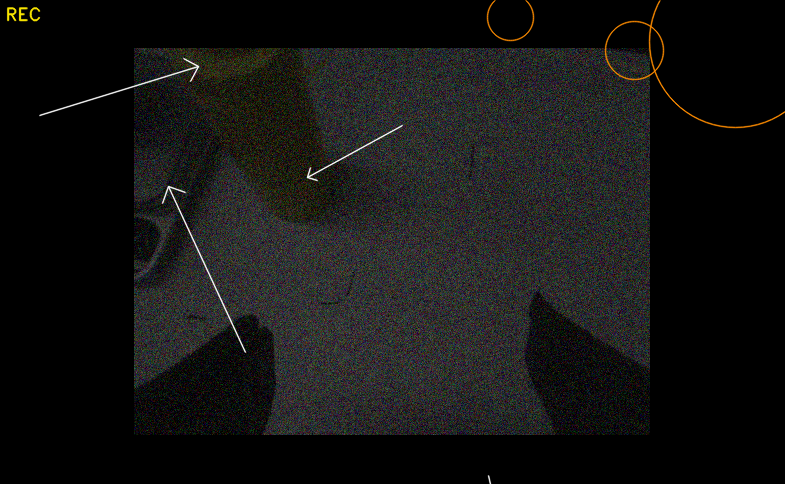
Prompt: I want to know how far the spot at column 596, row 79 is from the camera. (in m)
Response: I'd say 0.404 metres.

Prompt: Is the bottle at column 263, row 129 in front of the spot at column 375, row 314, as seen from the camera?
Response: Yes.

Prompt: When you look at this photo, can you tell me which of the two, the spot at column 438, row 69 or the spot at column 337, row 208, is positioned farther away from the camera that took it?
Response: The spot at column 438, row 69 is further.

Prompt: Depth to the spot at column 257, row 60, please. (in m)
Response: Estimated at 0.187 metres.

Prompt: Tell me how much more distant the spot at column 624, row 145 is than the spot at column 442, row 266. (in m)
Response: About 0.052 metres.

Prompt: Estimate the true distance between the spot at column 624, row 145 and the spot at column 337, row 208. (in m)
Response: approx 0.272 metres

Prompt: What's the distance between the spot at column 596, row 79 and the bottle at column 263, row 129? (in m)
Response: They're about 0.347 metres apart.

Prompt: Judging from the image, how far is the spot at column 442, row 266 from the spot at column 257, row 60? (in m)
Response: It comes to 0.202 metres.

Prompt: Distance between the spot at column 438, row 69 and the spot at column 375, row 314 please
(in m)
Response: It's about 0.255 metres.

